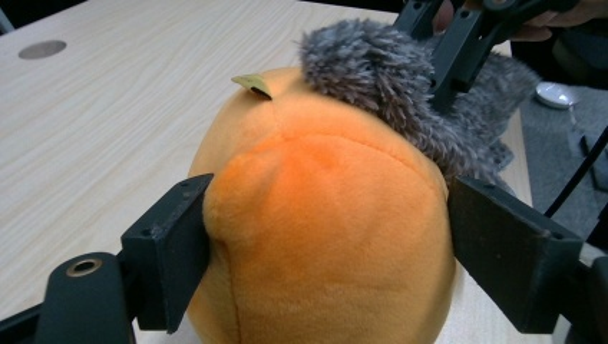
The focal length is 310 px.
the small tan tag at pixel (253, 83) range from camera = 90 mm
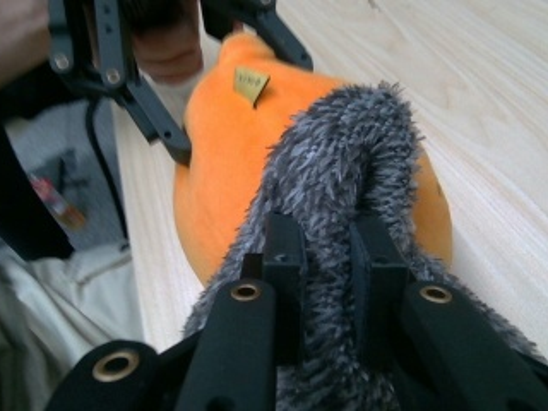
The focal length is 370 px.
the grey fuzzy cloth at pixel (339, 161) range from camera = 91 mm
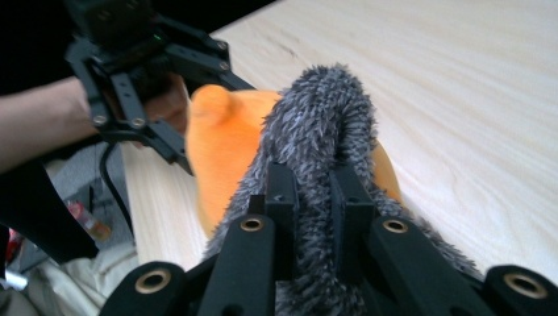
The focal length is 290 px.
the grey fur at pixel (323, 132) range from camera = 95 mm
